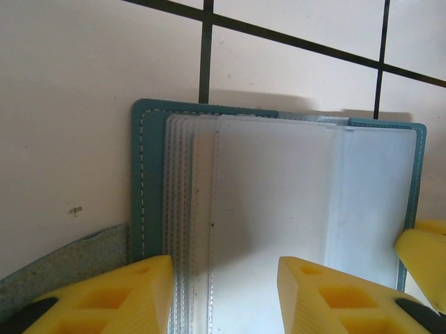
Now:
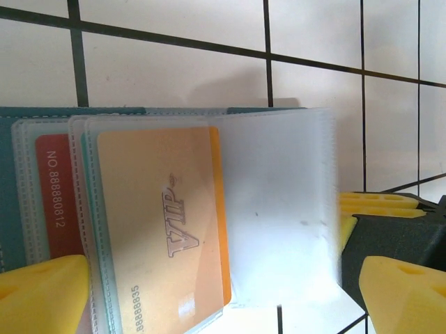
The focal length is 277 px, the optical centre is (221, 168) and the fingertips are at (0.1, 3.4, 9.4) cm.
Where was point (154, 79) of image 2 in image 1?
[271, 81]
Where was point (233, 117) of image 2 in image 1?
[353, 128]
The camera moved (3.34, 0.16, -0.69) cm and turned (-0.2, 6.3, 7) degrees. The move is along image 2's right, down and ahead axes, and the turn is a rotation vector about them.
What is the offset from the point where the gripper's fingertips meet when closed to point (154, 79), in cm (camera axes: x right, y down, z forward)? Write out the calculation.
Match in image 1: (271, 81)
Lens distortion: small
Corrected for the turn = (271, 81) rotated by (0.2, -6.3, -7) degrees = (229, 77)
Shift in x = 229 − 154 = 75 px
Pixels from centre = 229 − 221 = 8 px
Depth = (focal length × move right − pixels from centre × move ahead) ÷ shift = (277 × 3.34 − 8 × (-0.69)) ÷ 75 = (925.18 − (-5.52)) ÷ 75 = 930.7 ÷ 75 = 12.4 cm
Right of the camera = (x − centre x) × depth ÷ focal length = (154 − 221) × 12.4 ÷ 277 = -3.0 cm
Down from the camera = (y − centre y) × depth ÷ focal length = (79 − 168) × 12.4 ÷ 277 = -4.0 cm
Offset = (right, down, depth) − fingertips = (-3.0, -4.0, 12.4) − (0.1, 3.4, 9.4) = (-3.1, -7.4, 3.0) cm
Is that point where the fingertips would close? no
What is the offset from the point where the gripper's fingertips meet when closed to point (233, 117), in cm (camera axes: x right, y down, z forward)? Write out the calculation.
Match in image 1: (353, 128)
Lens distortion: small
Corrected for the turn = (353, 128) rotated by (0.2, -6.3, -7) degrees = (312, 115)
Shift in x = 312 − 233 = 79 px
Pixels from centre = 312 − 221 = 91 px
Depth = (focal length × move right − pixels from centre × move ahead) ÷ shift = (277 × 3.34 − 91 × (-0.69)) ÷ 79 = (925.18 − (-62.79)) ÷ 79 = 987.97 ÷ 79 = 12.5 cm
Right of the camera = (x − centre x) × depth ÷ focal length = (233 − 221) × 12.5 ÷ 277 = 0.5 cm
Down from the camera = (y − centre y) × depth ÷ focal length = (117 − 168) × 12.5 ÷ 277 = -2.3 cm
Offset = (right, down, depth) − fingertips = (0.5, -2.3, 12.5) − (0.1, 3.4, 9.4) = (0.4, -5.7, 3.1) cm
Is that point where the fingertips would close? no
